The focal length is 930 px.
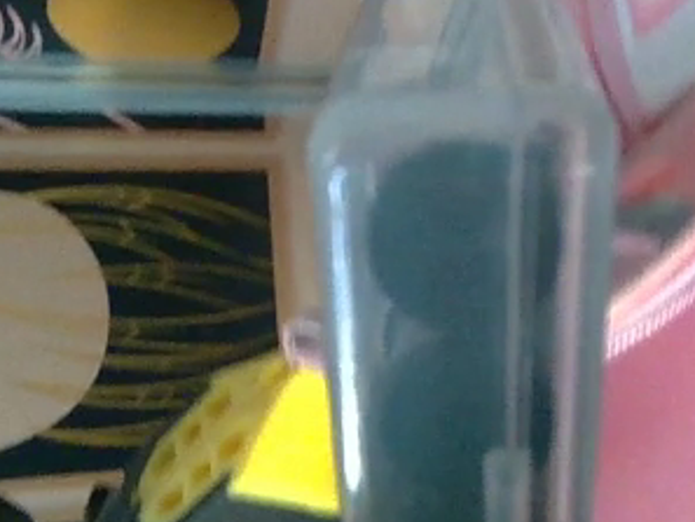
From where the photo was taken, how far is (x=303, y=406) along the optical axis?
0.249m

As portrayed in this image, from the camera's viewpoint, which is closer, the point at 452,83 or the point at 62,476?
the point at 452,83

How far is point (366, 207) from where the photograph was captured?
48 mm

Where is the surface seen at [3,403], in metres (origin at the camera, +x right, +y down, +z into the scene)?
(-0.312, 0.130, 0.878)

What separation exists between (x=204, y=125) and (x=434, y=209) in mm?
993

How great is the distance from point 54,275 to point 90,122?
170 millimetres

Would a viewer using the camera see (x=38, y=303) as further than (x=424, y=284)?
Yes

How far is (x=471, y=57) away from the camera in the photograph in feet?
0.170

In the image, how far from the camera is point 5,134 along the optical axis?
3.179 ft

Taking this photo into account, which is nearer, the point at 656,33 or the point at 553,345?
the point at 553,345

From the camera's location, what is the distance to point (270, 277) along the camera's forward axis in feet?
3.155

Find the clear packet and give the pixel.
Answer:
[445, 389]

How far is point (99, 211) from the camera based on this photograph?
3.152 ft

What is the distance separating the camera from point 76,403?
888mm

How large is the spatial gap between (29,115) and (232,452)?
2.669ft

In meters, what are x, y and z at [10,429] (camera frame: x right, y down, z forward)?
(-0.303, 0.153, 0.871)

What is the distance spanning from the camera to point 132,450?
0.881 meters

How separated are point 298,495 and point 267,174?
0.782 metres
